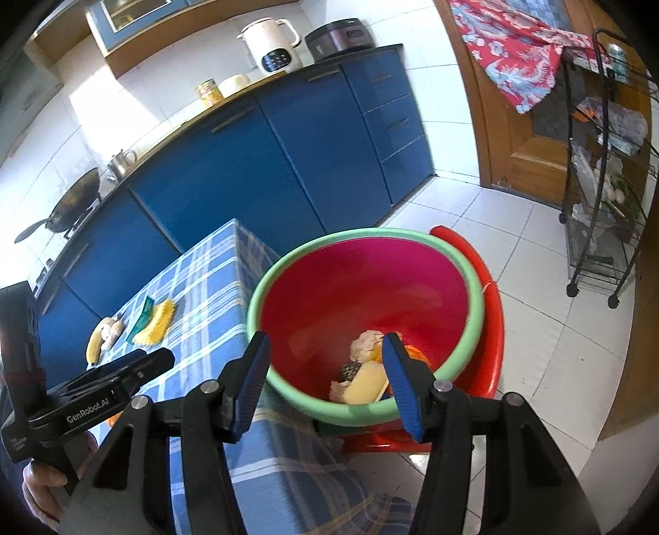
far object the spot at pixel (458, 166) vs the spot at pixel (130, 140) - The spot at pixel (458, 166).
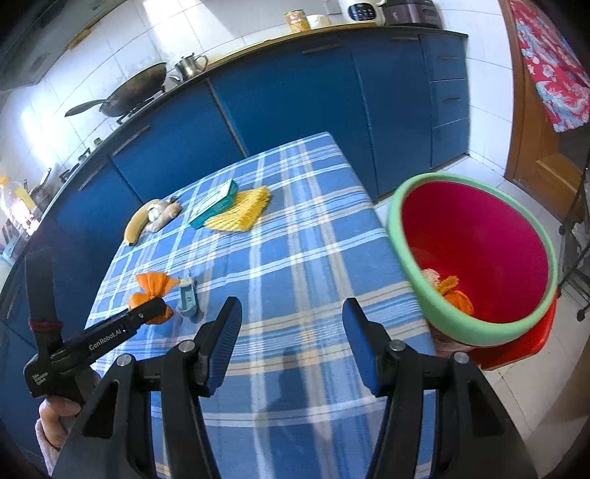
far object the spot at pixel (377, 230) vs the spot at pixel (424, 374) - The spot at pixel (377, 230).
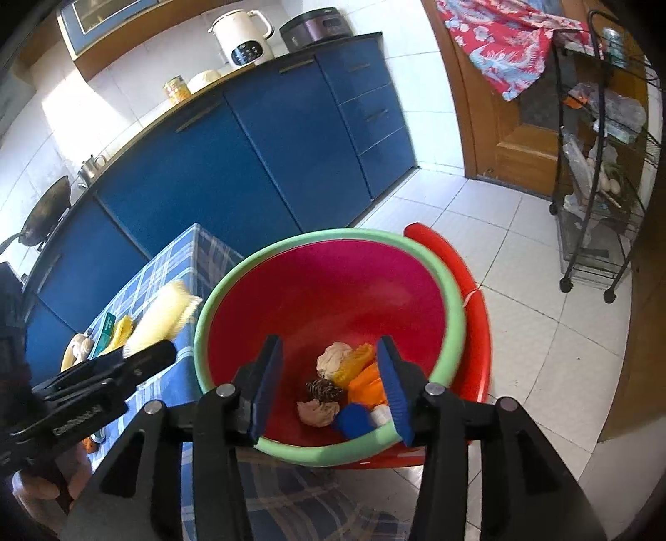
far object the spot at pixel (387, 160) vs the spot at pixel (332, 106) - The spot at pixel (387, 160).
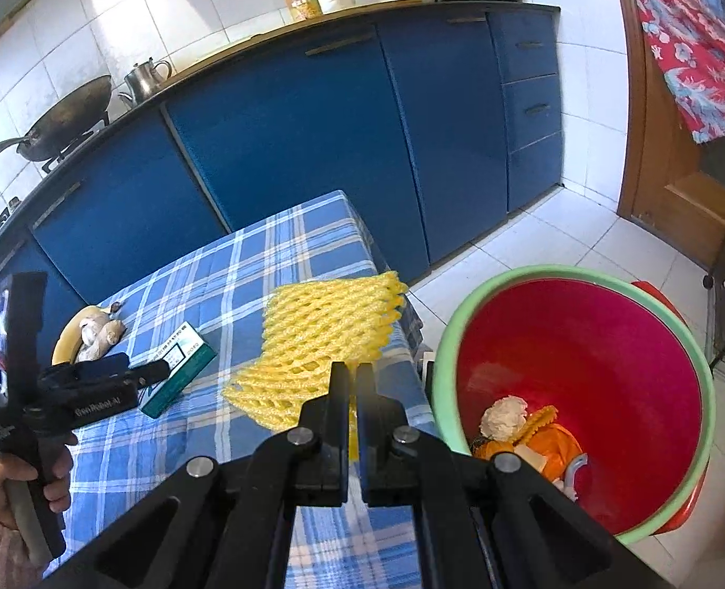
far object the spot at pixel (533, 371) vs the spot at pixel (599, 360) - The spot at pixel (533, 371).
